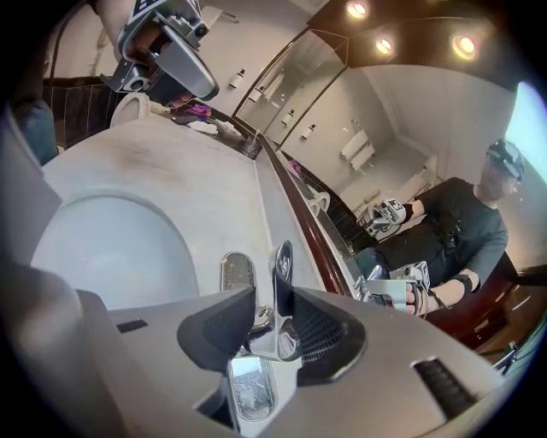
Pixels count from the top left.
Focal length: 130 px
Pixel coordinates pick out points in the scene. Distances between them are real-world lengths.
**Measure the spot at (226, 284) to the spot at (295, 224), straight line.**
The estimated distance from the spot at (295, 224) to the spot at (226, 284) is 6.9 in.

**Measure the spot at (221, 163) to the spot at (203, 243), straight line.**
The estimated distance from the spot at (203, 243) to the spot at (221, 163) is 14.5 in.

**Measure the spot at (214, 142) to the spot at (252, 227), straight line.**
The estimated distance from the spot at (252, 227) to the spot at (214, 142) is 21.5 in.

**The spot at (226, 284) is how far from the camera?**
The distance from the camera to the spot at (226, 284) comes out to 7.5 in.

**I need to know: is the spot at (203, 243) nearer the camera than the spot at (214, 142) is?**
Yep.

